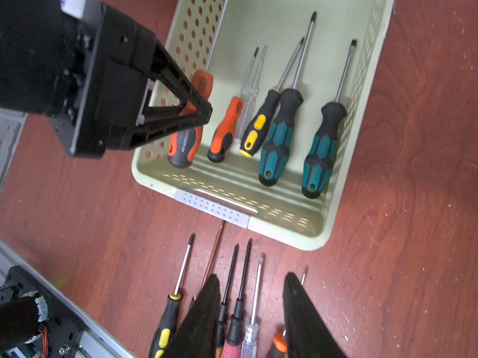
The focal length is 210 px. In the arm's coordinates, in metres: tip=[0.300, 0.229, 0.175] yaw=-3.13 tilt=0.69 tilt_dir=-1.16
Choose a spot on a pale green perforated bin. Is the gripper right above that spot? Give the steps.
Pale green perforated bin: pixel (270, 7)
Where the gripper would land: (299, 236)
Offset right in the picture: about -0.031 m
Offset up in the picture: about 0.284 m
Picture right, in the arm's axes = (cos(yaw), sin(yaw)) = (cos(-3.13), sin(-3.13)) = (-1.000, -0.012)
Picture up, in the arm's axes = (-sin(yaw), cos(yaw)) = (0.012, -1.000)
Move = offset right * picture right + offset up * picture up = -0.031 * (-1.000, -0.012) + 0.284 * (0.012, -1.000) = (0.034, -0.284) m
New position = tip + move = (0.300, 0.229) + (0.034, -0.284) = (0.334, -0.055) m
Length of the move = sqrt(0.034^2 + (-0.284)^2) = 0.286 m
Lined up (within 0.02 m)? 0.286 >= 0.02, so no
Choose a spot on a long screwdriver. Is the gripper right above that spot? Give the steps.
Long screwdriver: pixel (277, 145)
Where the gripper would land: (299, 236)
Offset right in the picture: about -0.019 m
Offset up in the picture: about 0.094 m
Picture right, in the arm's axes = (cos(yaw), sin(yaw)) = (cos(-3.13), sin(-3.13)) = (-1.000, -0.012)
Picture up, in the arm's axes = (-sin(yaw), cos(yaw)) = (0.012, -1.000)
Move = offset right * picture right + offset up * picture up = -0.019 * (-1.000, -0.012) + 0.094 * (0.012, -1.000) = (0.020, -0.094) m
New position = tip + move = (0.300, 0.229) + (0.020, -0.094) = (0.320, 0.135) m
Length of the move = sqrt(0.020^2 + (-0.094)^2) = 0.096 m
Lined up (within 0.02 m)? 0.096 >= 0.02, so no
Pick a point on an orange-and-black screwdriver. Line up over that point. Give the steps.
Orange-and-black screwdriver: pixel (224, 132)
Where the gripper would land: (299, 236)
Offset right in the picture: about -0.088 m
Offset up in the picture: about 0.117 m
Picture right, in the arm's axes = (cos(yaw), sin(yaw)) = (cos(-3.13), sin(-3.13)) = (-1.000, -0.012)
Picture up, in the arm's axes = (-sin(yaw), cos(yaw)) = (0.012, -1.000)
Move = offset right * picture right + offset up * picture up = -0.088 * (-1.000, -0.012) + 0.117 * (0.012, -1.000) = (0.089, -0.116) m
New position = tip + move = (0.300, 0.229) + (0.089, -0.116) = (0.389, 0.113) m
Length of the move = sqrt(0.089^2 + (-0.116)^2) = 0.146 m
Lined up before the move (within 0.02 m)? 0.146 >= 0.02, so no
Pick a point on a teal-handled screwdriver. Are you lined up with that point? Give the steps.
Teal-handled screwdriver: pixel (319, 161)
Where the gripper would land: (299, 236)
Offset right in the picture: about 0.026 m
Offset up in the picture: about 0.076 m
Picture right, in the arm's axes = (cos(yaw), sin(yaw)) = (cos(-3.13), sin(-3.13)) = (-1.000, -0.012)
Picture up, in the arm's axes = (-sin(yaw), cos(yaw)) = (0.012, -1.000)
Move = offset right * picture right + offset up * picture up = 0.026 * (-1.000, -0.012) + 0.076 * (0.012, -1.000) = (-0.025, -0.076) m
New position = tip + move = (0.300, 0.229) + (-0.025, -0.076) = (0.275, 0.153) m
Length of the move = sqrt((-0.025)^2 + (-0.076)^2) = 0.080 m
Lined up (within 0.02 m)? 0.080 >= 0.02, so no
